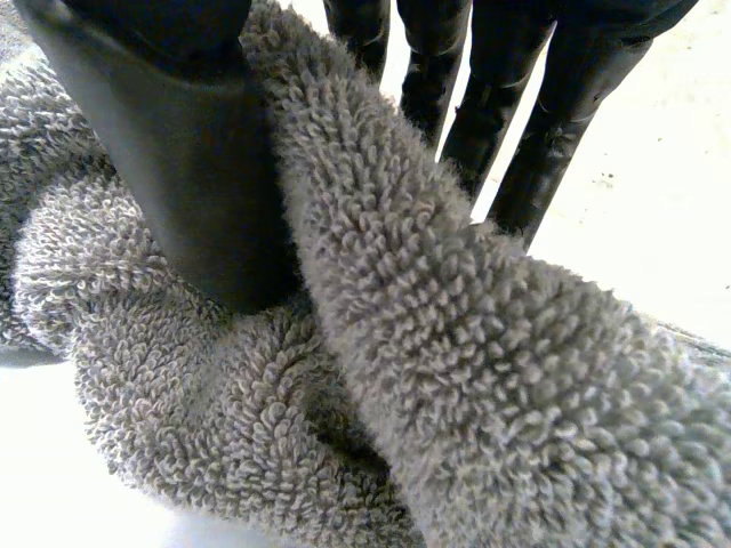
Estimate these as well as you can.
Prompt: Quick one: depth of the point at x=656, y=104? [m] Number only.
Response: 0.552

Prompt: Tell me which of the point at x=579, y=159 and the point at x=551, y=250 is more distant from the lens.
Response: point at x=579, y=159

Prompt: If you measured straight from the point at x=551, y=250 to the point at x=613, y=191 with a ruler, what would you get? [m] Number only.
Response: 0.154

Prompt: What's the depth to the point at x=696, y=72? [m] Number only.
Response: 0.525

Prompt: Tell me how far into the scene the point at x=632, y=158 sits, measured from the camera. [m] Number only.
Response: 0.576

